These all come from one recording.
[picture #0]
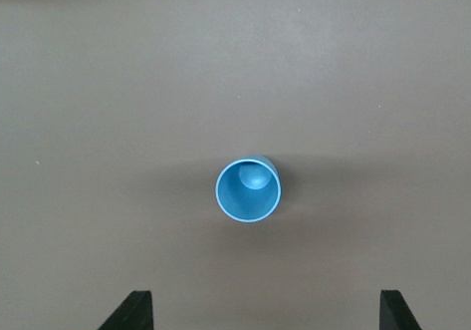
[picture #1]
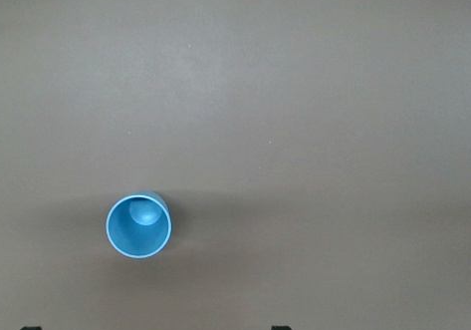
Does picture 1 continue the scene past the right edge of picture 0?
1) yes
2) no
1)
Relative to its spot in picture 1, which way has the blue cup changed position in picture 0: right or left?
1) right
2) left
1)
